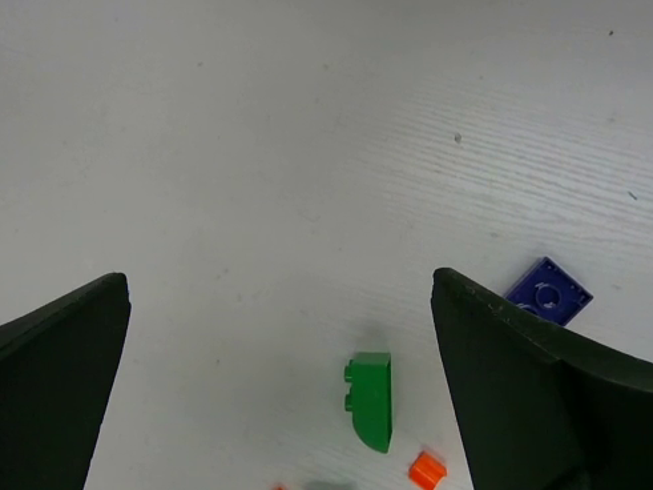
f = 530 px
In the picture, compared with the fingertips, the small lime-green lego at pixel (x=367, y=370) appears lower.
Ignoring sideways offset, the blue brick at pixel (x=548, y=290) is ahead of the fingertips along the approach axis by 69mm.
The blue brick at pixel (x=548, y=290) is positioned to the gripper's right.
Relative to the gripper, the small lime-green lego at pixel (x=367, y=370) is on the right.
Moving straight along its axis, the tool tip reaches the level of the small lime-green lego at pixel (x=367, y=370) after 37mm.
